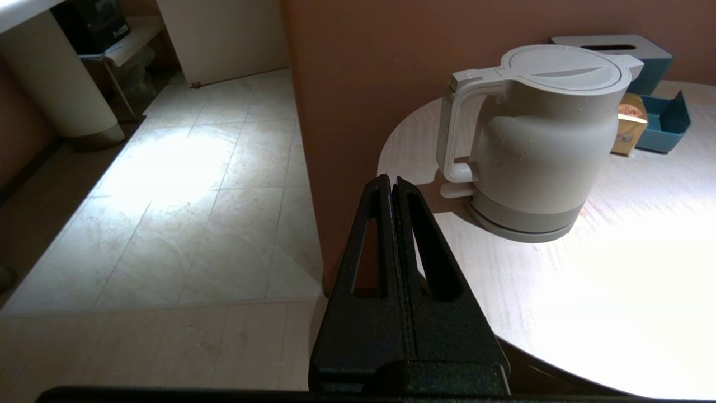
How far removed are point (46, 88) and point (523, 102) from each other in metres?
2.30

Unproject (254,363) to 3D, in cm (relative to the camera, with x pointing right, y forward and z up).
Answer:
(-33.5, 114.9, -50.2)

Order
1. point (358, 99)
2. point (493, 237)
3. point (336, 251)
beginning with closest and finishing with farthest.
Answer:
point (493, 237)
point (358, 99)
point (336, 251)

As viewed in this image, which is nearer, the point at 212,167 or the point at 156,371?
the point at 156,371

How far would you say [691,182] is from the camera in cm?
50.0

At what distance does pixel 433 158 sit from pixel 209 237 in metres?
1.25

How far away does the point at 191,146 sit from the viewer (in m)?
2.00

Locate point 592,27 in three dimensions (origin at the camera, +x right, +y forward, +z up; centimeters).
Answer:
(42.6, 65.9, 32.7)

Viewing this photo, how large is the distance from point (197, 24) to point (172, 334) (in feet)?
6.72

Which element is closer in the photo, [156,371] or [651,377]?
[651,377]

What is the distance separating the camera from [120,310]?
1311 millimetres

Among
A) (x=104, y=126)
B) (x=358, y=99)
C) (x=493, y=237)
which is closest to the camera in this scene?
(x=493, y=237)

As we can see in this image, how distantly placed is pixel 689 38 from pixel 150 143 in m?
2.26

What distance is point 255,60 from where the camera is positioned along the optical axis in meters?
2.63

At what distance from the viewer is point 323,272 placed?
4.488ft

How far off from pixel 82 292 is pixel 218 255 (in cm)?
51.9

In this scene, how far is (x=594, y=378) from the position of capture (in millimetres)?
314

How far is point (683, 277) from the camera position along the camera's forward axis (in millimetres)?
384

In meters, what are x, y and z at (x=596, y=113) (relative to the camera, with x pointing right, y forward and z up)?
(0.227, 0.346, 0.089)

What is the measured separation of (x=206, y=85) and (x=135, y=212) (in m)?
1.19

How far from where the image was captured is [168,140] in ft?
6.73

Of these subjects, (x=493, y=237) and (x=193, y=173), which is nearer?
(x=493, y=237)

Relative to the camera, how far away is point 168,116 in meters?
2.23
